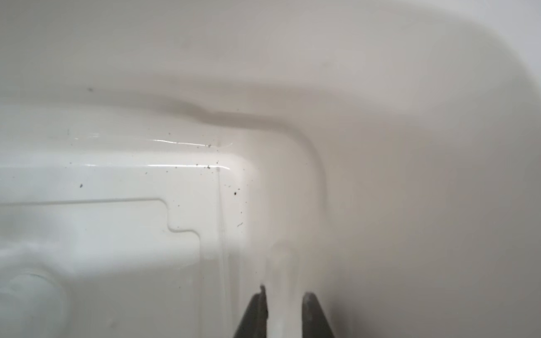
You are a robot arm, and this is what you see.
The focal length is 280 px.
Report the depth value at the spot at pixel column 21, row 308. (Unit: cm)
~16.4 cm
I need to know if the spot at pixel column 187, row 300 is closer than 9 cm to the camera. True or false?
False
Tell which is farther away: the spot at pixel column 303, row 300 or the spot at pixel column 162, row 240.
The spot at pixel column 162, row 240
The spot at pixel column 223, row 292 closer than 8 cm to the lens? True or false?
False
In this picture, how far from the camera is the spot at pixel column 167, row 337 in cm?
~18.6 cm
